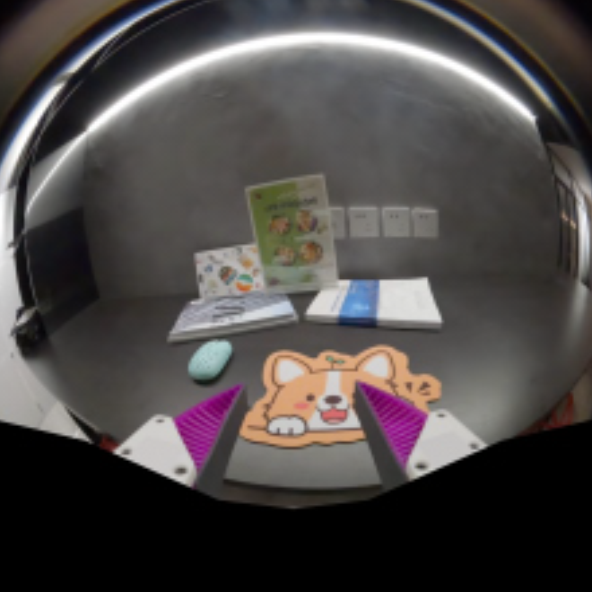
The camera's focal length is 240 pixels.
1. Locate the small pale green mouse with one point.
(211, 359)
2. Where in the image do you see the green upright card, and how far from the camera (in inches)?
(291, 235), 24.2 inches
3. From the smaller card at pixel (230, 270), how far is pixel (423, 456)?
approximately 27.6 inches
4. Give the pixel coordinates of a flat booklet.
(230, 318)
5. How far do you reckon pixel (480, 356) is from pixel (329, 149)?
approximately 25.3 inches
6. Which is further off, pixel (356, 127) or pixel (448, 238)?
pixel (448, 238)
